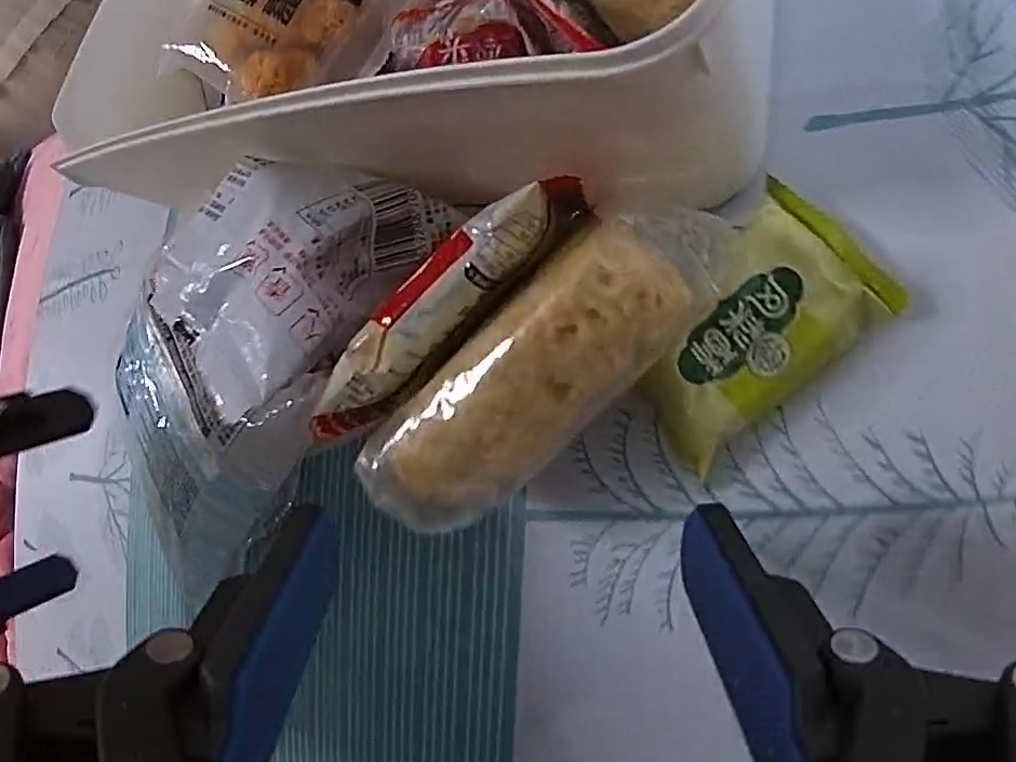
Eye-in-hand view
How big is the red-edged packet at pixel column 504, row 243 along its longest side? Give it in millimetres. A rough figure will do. ~84 mm
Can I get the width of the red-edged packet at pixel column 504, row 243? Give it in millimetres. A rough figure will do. ~18 mm
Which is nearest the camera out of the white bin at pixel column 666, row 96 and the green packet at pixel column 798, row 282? the white bin
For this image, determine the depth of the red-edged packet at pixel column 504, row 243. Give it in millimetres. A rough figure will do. ~138 mm
